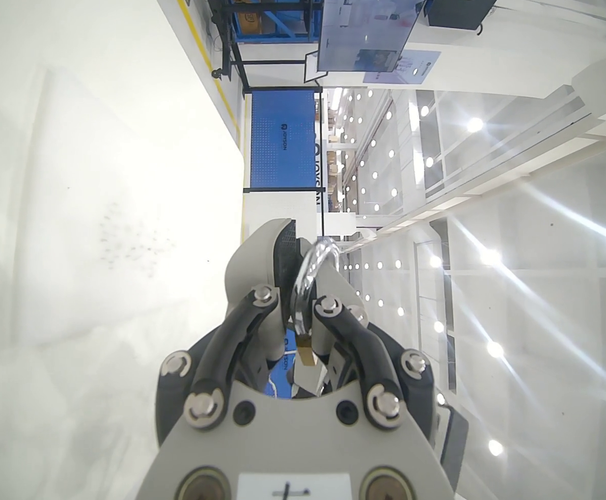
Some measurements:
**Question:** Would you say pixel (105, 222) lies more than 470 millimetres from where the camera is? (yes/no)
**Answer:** no

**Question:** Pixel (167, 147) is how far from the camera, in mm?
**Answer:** around 322 millimetres

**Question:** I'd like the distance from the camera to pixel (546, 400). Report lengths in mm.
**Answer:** around 5340 millimetres

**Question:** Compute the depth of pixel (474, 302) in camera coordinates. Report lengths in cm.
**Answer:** around 738 centimetres

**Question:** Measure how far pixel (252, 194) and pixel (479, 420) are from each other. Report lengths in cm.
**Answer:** around 883 centimetres

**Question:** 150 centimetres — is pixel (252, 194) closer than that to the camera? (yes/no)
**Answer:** no

